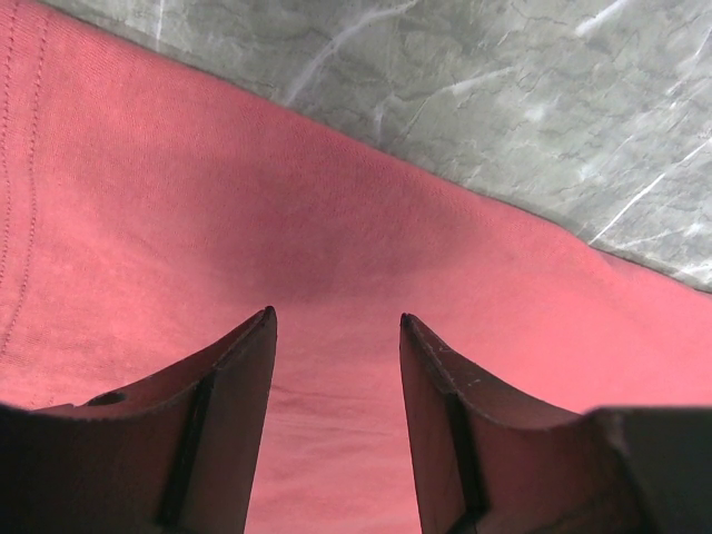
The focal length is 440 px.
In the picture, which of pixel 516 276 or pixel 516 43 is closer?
pixel 516 43

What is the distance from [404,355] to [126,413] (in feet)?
0.301

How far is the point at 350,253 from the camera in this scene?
16.9cm

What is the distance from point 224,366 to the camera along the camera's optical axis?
94 millimetres

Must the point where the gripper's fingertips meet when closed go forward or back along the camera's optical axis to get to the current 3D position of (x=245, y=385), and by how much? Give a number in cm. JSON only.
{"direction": "back", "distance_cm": 4.0}

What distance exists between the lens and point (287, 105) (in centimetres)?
13.4

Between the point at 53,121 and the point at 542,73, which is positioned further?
the point at 542,73

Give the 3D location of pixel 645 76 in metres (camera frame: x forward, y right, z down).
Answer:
(0.153, 0.103, -0.069)

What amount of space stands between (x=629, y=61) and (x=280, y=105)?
120 mm

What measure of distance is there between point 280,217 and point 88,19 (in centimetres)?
7.7

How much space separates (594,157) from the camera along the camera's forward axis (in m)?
0.167

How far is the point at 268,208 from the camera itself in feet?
0.498

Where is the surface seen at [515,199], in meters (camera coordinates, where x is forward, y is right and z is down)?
(0.171, 0.063, -0.028)

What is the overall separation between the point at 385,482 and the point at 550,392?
114mm

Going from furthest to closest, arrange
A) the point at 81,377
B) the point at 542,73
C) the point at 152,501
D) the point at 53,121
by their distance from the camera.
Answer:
the point at 81,377, the point at 542,73, the point at 53,121, the point at 152,501

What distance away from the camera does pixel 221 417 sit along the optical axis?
3.56 inches

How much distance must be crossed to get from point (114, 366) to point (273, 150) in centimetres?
11.2

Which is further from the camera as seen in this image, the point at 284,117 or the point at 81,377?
the point at 81,377

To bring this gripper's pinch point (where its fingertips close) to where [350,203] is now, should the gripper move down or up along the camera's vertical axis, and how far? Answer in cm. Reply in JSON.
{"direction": "up", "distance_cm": 4.2}

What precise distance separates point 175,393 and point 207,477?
0.019 meters

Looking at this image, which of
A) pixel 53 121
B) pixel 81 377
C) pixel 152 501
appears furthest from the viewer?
pixel 81 377

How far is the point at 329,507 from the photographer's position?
272 millimetres

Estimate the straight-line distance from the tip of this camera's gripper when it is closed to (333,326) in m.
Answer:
0.040

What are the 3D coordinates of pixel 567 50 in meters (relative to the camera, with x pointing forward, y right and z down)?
(0.142, 0.070, -0.072)

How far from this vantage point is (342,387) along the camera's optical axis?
21.2 cm

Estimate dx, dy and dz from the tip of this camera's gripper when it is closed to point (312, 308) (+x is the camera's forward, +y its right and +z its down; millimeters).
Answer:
(32, -12, -2)

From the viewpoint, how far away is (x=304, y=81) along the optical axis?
0.431ft
